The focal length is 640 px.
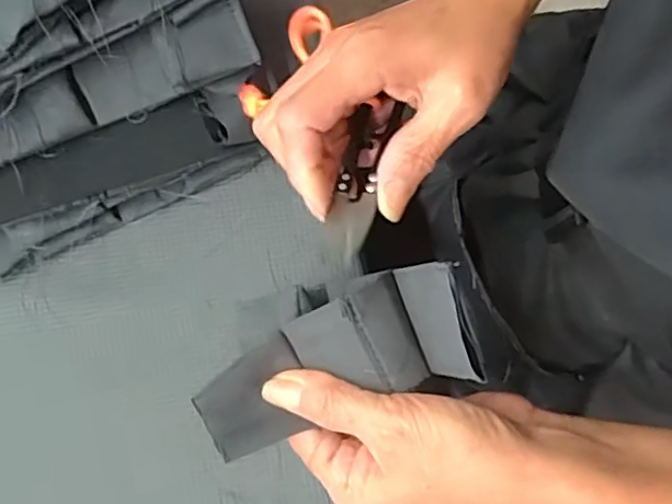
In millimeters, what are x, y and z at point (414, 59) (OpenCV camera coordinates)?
(29, -72, 240)

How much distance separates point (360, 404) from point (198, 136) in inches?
7.37

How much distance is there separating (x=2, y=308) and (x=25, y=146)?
0.103 m

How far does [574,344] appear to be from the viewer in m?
0.384

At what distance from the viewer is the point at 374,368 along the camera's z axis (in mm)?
256

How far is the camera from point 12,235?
0.355 meters

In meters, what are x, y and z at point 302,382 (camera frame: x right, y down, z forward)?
(-0.014, 0.053, 0.259)

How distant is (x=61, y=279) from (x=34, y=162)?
0.073 meters

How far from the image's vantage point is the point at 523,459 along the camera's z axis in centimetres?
23.4

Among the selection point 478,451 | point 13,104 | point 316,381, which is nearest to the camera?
point 478,451

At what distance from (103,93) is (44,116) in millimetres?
33

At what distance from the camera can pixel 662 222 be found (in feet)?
0.699

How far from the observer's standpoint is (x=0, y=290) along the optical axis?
0.370 metres

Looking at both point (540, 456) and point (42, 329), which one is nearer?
point (540, 456)

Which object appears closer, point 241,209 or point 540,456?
point 540,456

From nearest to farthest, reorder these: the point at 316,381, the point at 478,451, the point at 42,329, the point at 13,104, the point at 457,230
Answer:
the point at 478,451 < the point at 316,381 < the point at 13,104 < the point at 42,329 < the point at 457,230

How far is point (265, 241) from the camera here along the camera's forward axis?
0.378 meters

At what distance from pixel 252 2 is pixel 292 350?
24.8 cm

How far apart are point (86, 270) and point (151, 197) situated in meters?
0.058

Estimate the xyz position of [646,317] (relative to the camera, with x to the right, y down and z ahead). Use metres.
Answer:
(0.167, 0.035, 0.351)

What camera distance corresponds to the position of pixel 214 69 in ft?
1.122

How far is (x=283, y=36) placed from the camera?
0.406 m

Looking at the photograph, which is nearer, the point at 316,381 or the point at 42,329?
the point at 316,381
